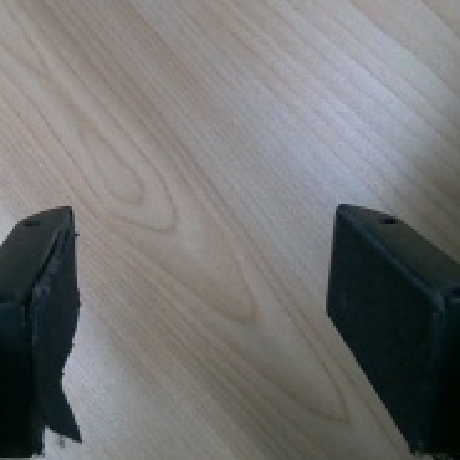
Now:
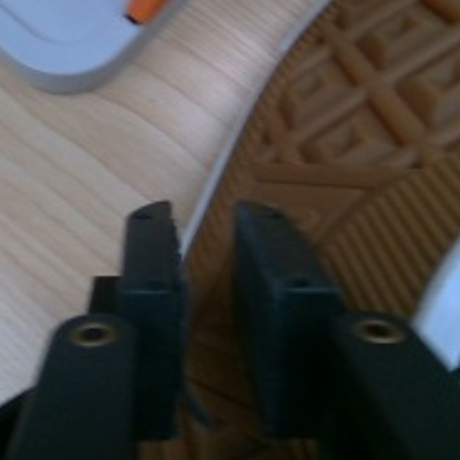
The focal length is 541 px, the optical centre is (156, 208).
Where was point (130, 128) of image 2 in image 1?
out of view
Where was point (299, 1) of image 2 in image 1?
out of view
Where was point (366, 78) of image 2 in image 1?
out of view
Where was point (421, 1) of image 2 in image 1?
out of view
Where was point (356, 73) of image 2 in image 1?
out of view
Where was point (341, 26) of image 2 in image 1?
out of view
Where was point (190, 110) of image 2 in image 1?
out of view
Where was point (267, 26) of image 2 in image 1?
out of view
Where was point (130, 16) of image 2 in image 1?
out of view
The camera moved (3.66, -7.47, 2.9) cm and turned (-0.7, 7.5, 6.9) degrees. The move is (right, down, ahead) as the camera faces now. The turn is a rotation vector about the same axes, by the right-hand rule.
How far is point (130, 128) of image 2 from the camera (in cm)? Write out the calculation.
Match in image 1: out of view, so can't triangulate
Depth by eye ≈ 16.3 cm
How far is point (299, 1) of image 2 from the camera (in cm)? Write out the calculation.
Match in image 1: out of view, so can't triangulate
Depth by eye ≈ 17.7 cm
